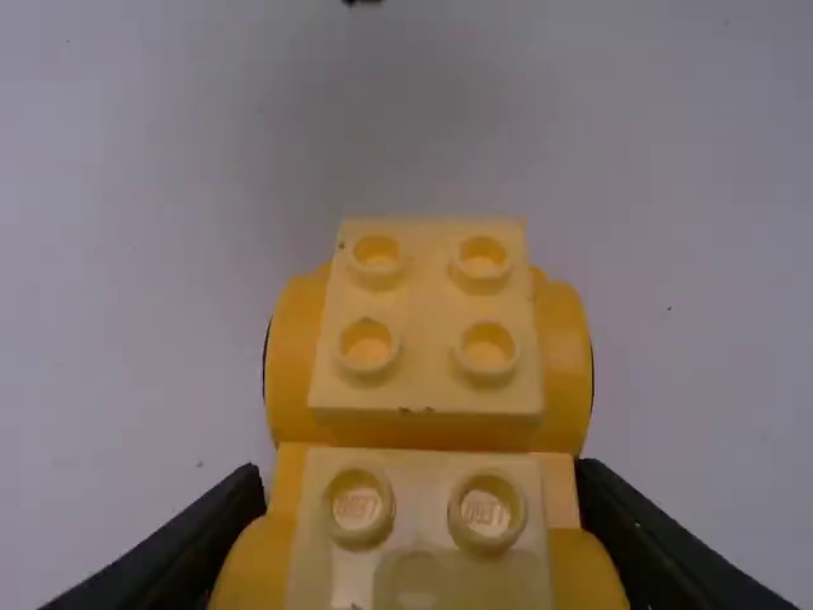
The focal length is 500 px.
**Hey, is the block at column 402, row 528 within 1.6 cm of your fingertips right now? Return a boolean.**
False

